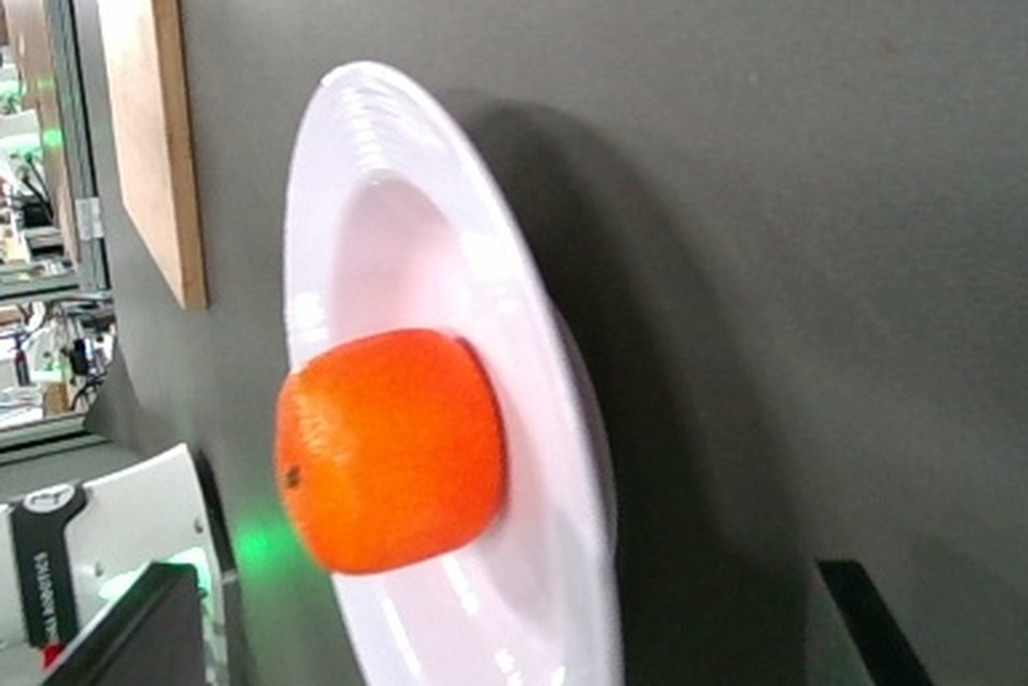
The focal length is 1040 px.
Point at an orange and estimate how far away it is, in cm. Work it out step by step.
Location: (391, 447)
Edges: (364, 336), (416, 563)
Size in the image = sqrt((416 - 364)**2 + (563 - 336)**2) = 233 px
Physical size ~ 6.4 cm
Distance = focal length * physical size / size in the image = 1040 * 6.4 / 233 = 28.6 cm
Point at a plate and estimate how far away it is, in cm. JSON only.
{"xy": [407, 225], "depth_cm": 30.3}
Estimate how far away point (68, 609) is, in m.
0.761
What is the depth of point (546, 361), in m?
0.183
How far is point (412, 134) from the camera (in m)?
0.241
